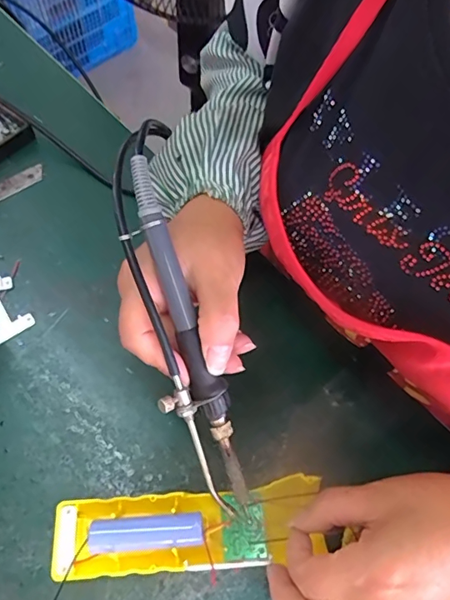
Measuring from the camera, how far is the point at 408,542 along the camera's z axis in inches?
8.55

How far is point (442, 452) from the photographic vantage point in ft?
1.051

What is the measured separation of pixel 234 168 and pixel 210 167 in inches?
0.61

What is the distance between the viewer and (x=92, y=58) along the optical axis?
1.583 meters

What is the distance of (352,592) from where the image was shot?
0.712 feet

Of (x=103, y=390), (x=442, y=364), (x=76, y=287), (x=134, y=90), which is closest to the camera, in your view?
(x=442, y=364)

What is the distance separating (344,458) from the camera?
32.5cm

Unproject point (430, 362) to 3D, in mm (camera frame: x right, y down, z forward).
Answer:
(107, 32, 247)

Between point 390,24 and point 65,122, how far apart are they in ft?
1.458

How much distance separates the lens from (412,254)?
24.5cm

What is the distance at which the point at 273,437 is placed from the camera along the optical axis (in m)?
0.331

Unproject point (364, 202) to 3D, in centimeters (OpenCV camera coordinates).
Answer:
(7.3, -5.1, 24.9)

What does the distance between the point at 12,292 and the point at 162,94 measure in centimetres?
128.6

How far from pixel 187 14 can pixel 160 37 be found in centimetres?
97.5

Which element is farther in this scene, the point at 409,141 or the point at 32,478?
the point at 32,478

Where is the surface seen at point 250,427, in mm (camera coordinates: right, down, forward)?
(18, 90, 334)

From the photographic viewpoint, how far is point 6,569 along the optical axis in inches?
11.17

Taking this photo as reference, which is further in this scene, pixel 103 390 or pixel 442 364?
pixel 103 390

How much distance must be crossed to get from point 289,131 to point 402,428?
0.216 meters

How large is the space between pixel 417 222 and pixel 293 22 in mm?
134

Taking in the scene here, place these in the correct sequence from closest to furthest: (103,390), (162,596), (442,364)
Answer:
(442,364) → (162,596) → (103,390)

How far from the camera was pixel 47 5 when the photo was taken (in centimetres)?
139.9
